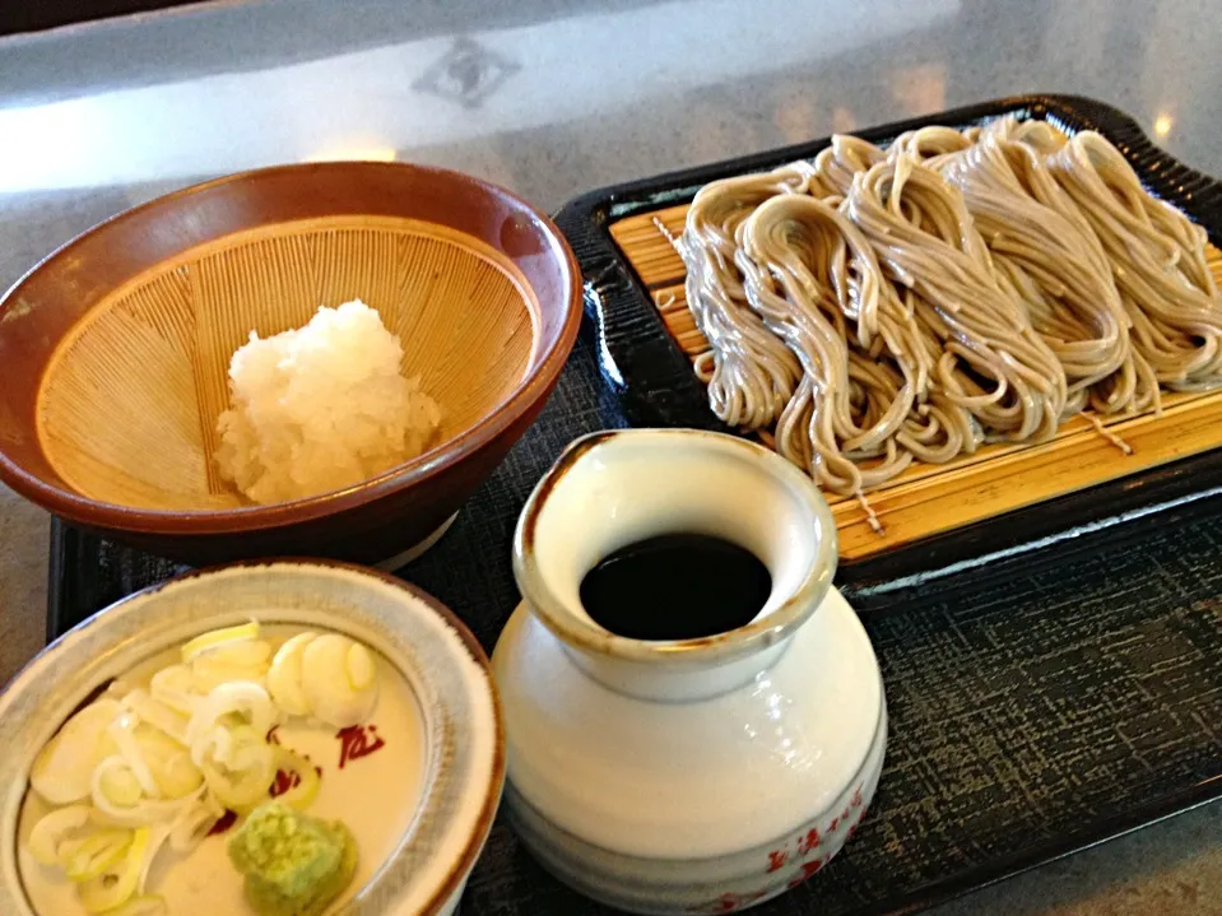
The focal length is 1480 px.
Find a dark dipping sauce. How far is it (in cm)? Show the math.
Location: (677, 587)
Endpoints: (582, 595), (771, 580)
Span in pixels = √((771 − 582)² + (595 − 580)²) = 190 px
Real span ≈ 3.5 cm
Distance = focal length × real span ÷ span in pixels = 1480 × 3.5 ÷ 190 = 27.3 cm
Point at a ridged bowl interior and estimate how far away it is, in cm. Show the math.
Location: (270, 288)
Endpoints: (37, 414), (519, 273)
Span in pixels = √((519 − 37)² + (414 − 273)²) = 502 px
Real span ≈ 12.2 cm
Distance = focal length × real span ÷ span in pixels = 1480 × 12.2 ÷ 502 = 36.0 cm
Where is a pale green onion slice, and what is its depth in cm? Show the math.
Location: (338, 680)
Endpoints: (321, 636), (353, 724)
Span in pixels = √((353 − 321)² + (724 − 636)²) = 94 px
Real span ≈ 1.7 cm
Distance = focal length × real span ÷ span in pixels = 1480 × 1.7 ÷ 94 = 26.8 cm
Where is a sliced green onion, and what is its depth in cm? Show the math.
Location: (289, 675)
Endpoints: (287, 712), (293, 636)
Span in pixels = √((293 − 287)² + (712 − 636)²) = 76 px
Real span ≈ 1.4 cm
Distance = focal length × real span ÷ span in pixels = 1480 × 1.4 ÷ 76 = 27.3 cm
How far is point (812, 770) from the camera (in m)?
0.265
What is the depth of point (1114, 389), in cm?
36.8
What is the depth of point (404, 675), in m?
0.263
